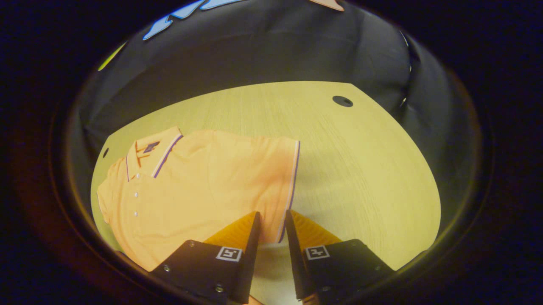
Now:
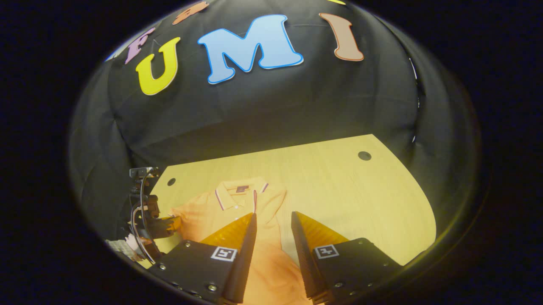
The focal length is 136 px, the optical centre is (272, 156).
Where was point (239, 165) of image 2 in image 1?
[162, 118]
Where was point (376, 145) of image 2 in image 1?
[358, 93]
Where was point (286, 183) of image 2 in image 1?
[207, 133]
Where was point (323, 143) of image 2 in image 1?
[280, 84]
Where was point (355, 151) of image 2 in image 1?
[329, 94]
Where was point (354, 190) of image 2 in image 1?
[328, 146]
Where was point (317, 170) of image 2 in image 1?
[263, 113]
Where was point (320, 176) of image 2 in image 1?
[265, 122]
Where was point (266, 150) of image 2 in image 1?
[200, 95]
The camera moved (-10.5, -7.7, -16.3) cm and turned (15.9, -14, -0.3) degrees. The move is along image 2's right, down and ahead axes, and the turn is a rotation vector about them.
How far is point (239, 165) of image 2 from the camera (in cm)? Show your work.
Match in image 1: (162, 118)
Lens distortion: too large to triangulate
Estimated depth ≈ 53.8 cm
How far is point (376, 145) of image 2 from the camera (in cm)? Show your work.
Match in image 1: (358, 93)
Lens distortion: too large to triangulate
Estimated depth ≈ 46.4 cm
